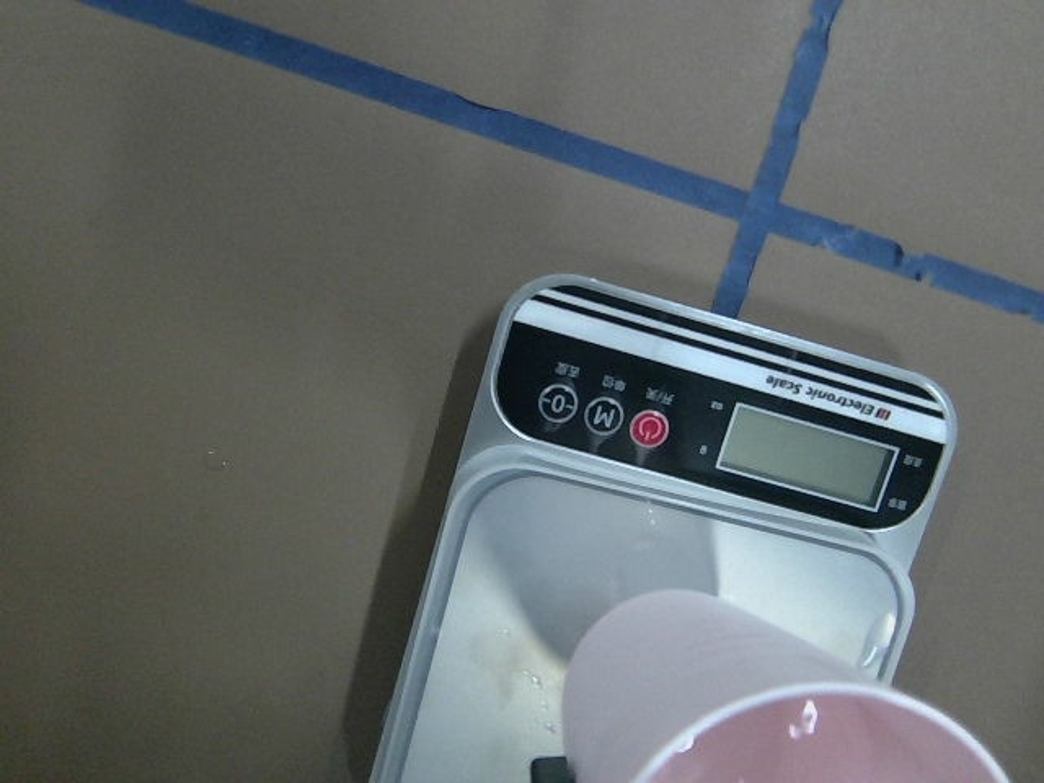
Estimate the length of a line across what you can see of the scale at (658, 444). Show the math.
Real size ≈ 14.4 cm
Edges: (444, 519), (900, 649)
Size in pixels = √((900 - 444)² + (649 - 519)²) = 474 px
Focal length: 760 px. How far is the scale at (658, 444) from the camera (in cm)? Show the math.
Depth = focal length × real size / size in pixels = 760 × 14.4 / 474 = 23.1 cm
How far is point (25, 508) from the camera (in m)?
0.25
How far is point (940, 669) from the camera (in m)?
0.27
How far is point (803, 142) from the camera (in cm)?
24.1
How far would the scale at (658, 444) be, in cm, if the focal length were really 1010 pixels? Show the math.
Depth = focal length × real size / size in pixels = 1010 × 14.4 / 474 = 30.7 cm
